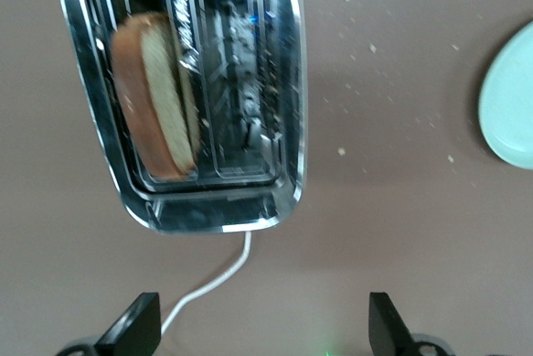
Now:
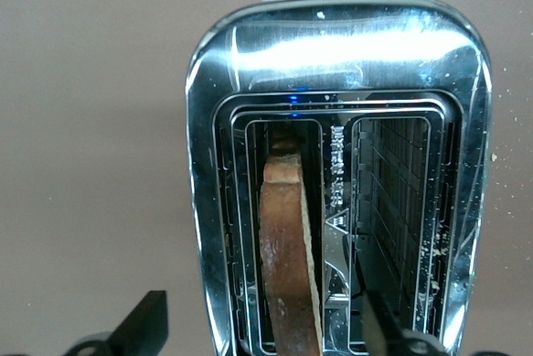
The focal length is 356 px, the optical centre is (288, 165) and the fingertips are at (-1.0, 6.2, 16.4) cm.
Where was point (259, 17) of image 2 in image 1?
out of view
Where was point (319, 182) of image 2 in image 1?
[172, 31]
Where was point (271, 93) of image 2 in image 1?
out of view
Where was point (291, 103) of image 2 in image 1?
out of view
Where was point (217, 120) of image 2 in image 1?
out of view
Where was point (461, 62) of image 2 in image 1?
out of view
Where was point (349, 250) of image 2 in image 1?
[204, 87]
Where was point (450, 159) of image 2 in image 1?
[268, 7]
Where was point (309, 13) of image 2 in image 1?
out of view
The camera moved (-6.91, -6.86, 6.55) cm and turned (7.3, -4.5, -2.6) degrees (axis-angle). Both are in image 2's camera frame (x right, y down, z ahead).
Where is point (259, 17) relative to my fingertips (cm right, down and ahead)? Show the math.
Match in image 1: out of view, so can't triangulate
Depth: about 15.8 cm
Right of the camera = (x - centre x) * depth / focal length = (259 - 288) * 15.8 / 356 = -1.3 cm
Down from the camera = (y - centre y) * depth / focal length = (17 - 165) * 15.8 / 356 = -6.6 cm
Offset = (right, down, depth) - fingertips = (-1.3, -6.6, 15.8) - (-1.0, 6.2, 16.4) = (-0.3, -12.8, -0.6) cm
Between the fingers? no
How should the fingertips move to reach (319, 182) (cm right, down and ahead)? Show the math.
Match in image 1: (172, 31)
Lens distortion: small
Without the rotation = (172, 31) rotated by (-7.3, 4.5, 2.6) degrees = (211, 79)
Shift in x = 211 - 319 = -108 px
Pixels from centre = 211 - 288 = -77 px
Depth = (focal length * move right - pixels from centre * move ahead) / shift = (356 * (-6.91) - (-77) * 6.55) / (-108) = (-2459.96 - (-504.35)) / (-108) = -1955.61 / (-108) = 18.1 cm
Right of the camera = (x - centre x) * depth / focal length = (319 - 288) * 18.1 / 356 = 1.6 cm
Down from the camera = (y - centre y) * depth / focal length = (182 - 165) * 18.1 / 356 = 0.9 cm
Offset = (right, down, depth) - fingertips = (1.6, 0.9, 18.1) - (-1.0, 6.2, 16.4) = (2.6, -5.3, 1.7) cm
Between the fingers? no
